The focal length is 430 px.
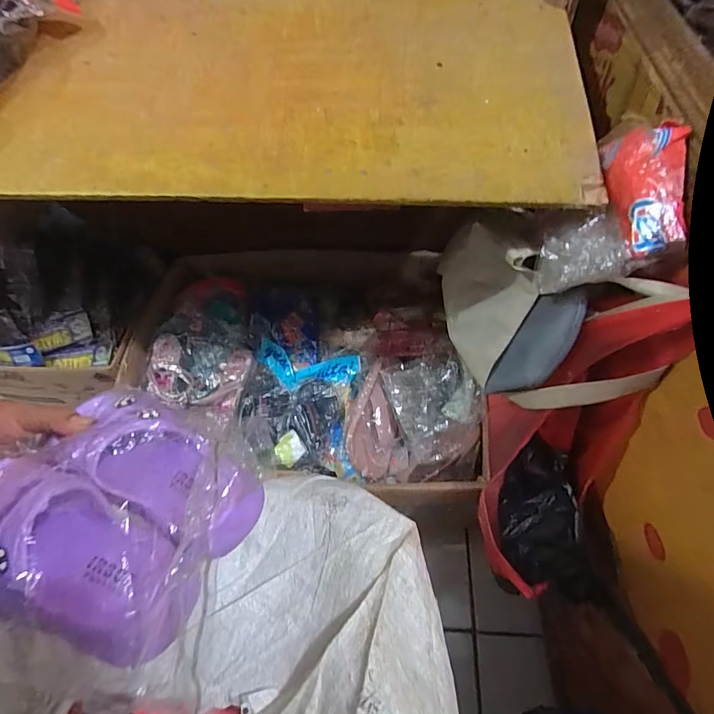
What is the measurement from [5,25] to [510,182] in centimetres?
56.8

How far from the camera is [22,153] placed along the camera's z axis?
0.441 m

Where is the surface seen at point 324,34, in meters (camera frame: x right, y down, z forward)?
(-0.038, -0.383, 0.512)

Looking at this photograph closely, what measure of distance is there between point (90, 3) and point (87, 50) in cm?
11.9

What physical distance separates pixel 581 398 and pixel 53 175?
57.8 cm

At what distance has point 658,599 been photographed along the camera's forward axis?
17.05 inches

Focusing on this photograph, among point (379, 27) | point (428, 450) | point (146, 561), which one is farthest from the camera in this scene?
point (428, 450)

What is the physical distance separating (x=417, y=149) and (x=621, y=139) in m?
0.188

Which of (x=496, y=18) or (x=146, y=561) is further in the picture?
(x=496, y=18)

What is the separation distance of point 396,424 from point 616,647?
0.395 m

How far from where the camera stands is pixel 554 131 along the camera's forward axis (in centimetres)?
43.3

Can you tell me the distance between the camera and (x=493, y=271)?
52.4 centimetres

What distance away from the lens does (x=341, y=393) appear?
75.5cm

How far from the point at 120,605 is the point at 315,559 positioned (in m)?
0.215

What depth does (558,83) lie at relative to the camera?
1.529 feet

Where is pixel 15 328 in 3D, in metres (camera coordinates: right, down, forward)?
(-0.616, -0.051, 0.777)

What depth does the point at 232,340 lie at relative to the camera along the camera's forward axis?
78.9 centimetres

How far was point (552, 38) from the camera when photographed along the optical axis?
491mm

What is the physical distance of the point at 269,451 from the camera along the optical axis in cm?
69.9

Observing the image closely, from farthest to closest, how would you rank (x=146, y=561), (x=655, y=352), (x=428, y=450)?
(x=428, y=450), (x=655, y=352), (x=146, y=561)

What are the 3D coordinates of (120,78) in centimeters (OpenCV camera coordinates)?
(-27.8, -32.7, 50.5)

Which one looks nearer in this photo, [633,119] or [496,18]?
[633,119]

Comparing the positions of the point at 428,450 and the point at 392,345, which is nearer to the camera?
the point at 428,450
